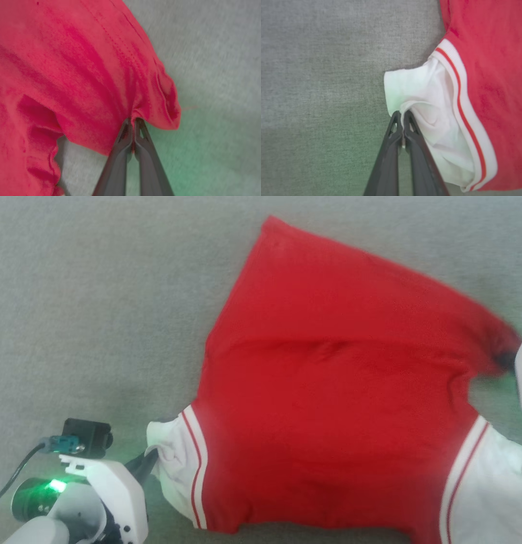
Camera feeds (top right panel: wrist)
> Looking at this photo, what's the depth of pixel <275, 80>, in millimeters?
111 mm
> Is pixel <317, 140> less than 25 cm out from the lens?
yep
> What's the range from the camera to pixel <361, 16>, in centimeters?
11.8 cm
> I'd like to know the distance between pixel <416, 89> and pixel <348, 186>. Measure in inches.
4.0 in
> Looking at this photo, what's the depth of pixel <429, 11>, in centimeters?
12.3 cm
